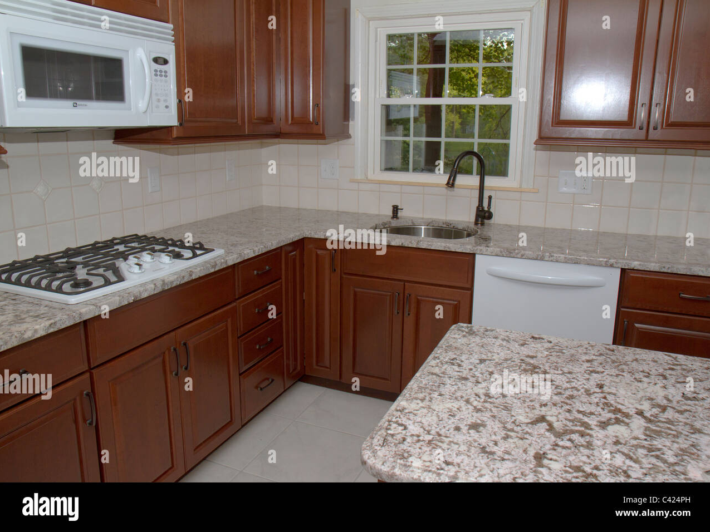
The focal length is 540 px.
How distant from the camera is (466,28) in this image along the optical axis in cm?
293

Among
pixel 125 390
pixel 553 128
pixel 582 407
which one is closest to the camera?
pixel 582 407

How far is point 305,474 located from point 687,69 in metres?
2.31

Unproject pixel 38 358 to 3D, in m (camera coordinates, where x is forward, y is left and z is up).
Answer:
(1.47, 0.85, -0.25)

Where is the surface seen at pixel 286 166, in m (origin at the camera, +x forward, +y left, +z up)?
(3.46, 0.44, 0.63)

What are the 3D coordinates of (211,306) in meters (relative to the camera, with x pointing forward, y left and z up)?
(2.18, 0.57, -0.16)

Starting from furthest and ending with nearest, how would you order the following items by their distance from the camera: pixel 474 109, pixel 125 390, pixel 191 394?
pixel 474 109
pixel 191 394
pixel 125 390

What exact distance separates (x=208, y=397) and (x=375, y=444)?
4.86 feet

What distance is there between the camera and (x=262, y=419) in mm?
2697

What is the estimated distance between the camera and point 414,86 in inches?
124

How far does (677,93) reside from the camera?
89.8 inches

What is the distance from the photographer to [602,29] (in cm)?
233

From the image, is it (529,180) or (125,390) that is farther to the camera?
(529,180)

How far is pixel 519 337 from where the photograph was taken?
1.36m

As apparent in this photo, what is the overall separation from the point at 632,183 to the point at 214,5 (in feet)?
7.09

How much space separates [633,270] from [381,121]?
5.46 feet

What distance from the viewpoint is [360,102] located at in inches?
127

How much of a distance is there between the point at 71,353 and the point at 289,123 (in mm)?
1818

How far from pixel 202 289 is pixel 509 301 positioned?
1.36 meters

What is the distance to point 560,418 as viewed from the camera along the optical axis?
3.19 ft

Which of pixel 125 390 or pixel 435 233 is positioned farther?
pixel 435 233

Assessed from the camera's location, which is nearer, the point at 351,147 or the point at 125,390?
the point at 125,390

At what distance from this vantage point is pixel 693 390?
1.09m
